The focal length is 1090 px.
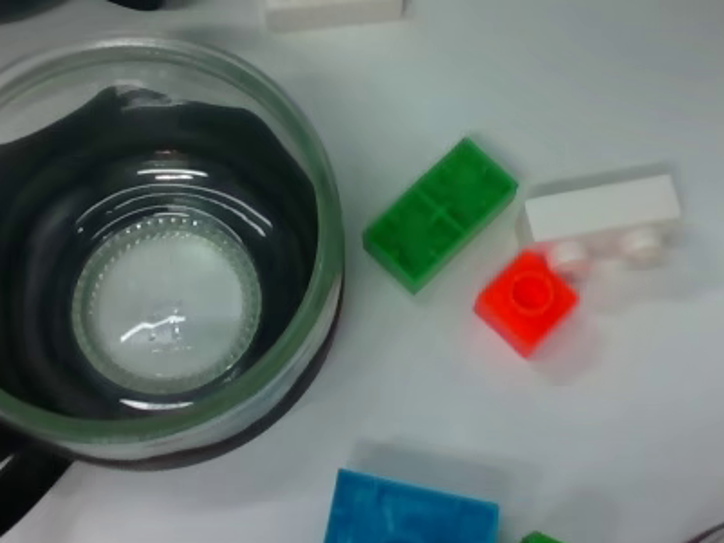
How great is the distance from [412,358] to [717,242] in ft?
0.24

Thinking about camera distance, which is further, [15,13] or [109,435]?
[15,13]

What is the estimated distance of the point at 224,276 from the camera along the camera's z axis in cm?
22.7

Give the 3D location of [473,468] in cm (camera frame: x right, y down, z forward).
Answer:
(2.3, 4.0, 22.4)

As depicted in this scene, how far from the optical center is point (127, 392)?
0.720 feet

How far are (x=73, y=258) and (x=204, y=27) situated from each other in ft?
0.23

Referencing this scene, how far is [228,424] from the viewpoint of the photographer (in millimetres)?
204

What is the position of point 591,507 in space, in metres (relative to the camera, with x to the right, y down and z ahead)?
(0.046, 0.048, 0.222)

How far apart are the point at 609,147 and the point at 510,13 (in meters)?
0.04

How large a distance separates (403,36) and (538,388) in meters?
0.09

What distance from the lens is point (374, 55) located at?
0.838 ft

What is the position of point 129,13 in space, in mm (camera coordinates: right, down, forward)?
(-54, -60, 256)

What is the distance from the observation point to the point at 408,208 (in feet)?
0.76

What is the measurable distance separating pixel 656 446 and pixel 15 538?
130 millimetres

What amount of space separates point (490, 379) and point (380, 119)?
0.214 ft

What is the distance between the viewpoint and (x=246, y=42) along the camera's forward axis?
0.26 metres

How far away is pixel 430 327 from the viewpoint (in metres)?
0.23

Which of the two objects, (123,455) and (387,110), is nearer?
(123,455)

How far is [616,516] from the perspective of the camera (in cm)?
22.1

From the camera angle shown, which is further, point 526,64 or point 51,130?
point 526,64

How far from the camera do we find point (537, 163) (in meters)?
0.25
